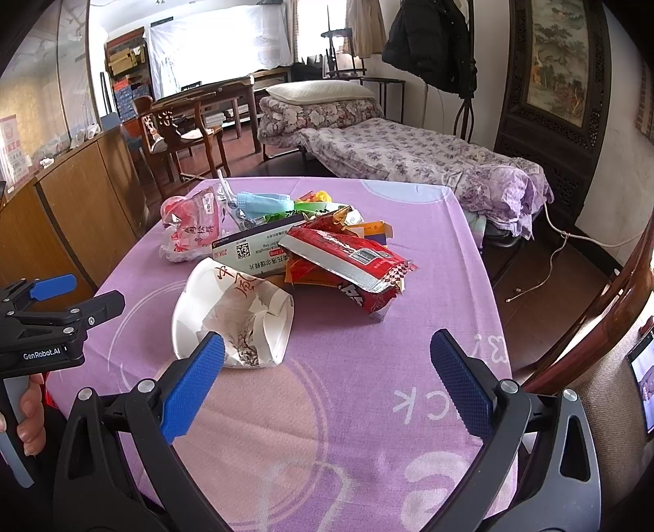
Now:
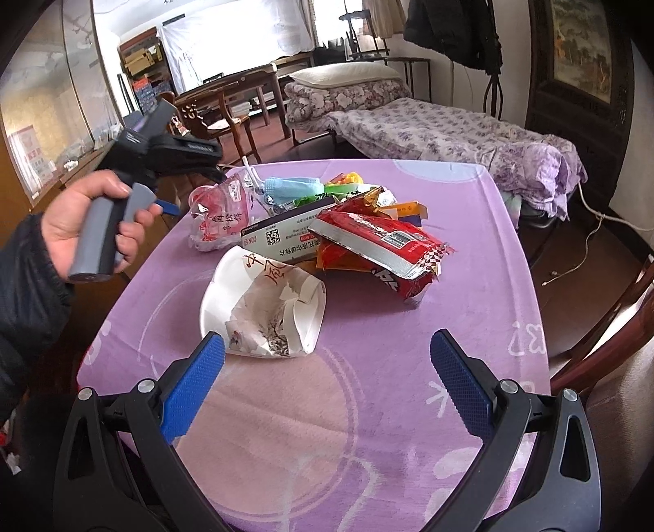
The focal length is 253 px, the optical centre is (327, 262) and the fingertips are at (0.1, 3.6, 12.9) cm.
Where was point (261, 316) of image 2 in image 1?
[231, 328]
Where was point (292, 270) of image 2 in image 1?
[261, 283]
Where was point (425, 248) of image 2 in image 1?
[389, 264]
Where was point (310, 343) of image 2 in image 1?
[279, 354]
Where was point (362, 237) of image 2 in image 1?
[330, 253]
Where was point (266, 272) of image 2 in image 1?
[236, 285]
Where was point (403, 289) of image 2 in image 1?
[368, 304]
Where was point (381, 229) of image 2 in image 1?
[348, 246]
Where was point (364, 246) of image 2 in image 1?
[332, 262]
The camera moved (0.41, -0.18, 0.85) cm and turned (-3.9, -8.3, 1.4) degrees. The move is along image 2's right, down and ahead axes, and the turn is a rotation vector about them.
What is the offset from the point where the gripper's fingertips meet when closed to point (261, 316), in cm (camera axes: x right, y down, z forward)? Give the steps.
Match in image 1: (231, 328)
Lens distortion: too large to triangulate
Depth: about 18.2 cm
Right of the camera: about -5.0 cm
Down from the camera: about 4.1 cm
Offset = (right, down, depth) - fingertips = (-5.0, 4.1, 18.2) - (0.1, 3.6, 12.9) = (-5.1, 0.5, 5.3) cm
Is that point where the fingertips would close? no
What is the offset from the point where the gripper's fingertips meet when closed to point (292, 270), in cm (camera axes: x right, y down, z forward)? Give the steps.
Match in image 1: (261, 283)
Lens distortion: small
With the camera's turn undone = (261, 283) rotated by (3.9, 8.3, -1.4) degrees = (299, 266)
Disparity in x = 299 - 292 = 7 px, too small to triangulate
Depth: about 19.4 cm
Right of the camera = (x - centre x) * depth / focal length = (292 - 327) * 19.4 / 253 = -2.7 cm
Down from the camera = (y - centre y) * depth / focal length = (270 - 262) * 19.4 / 253 = 0.6 cm
Offset = (right, down, depth) - fingertips = (-2.7, 0.6, 19.4) - (0.1, 3.6, 12.9) = (-2.8, -3.0, 6.5) cm
Is that point where the fingertips would close? no
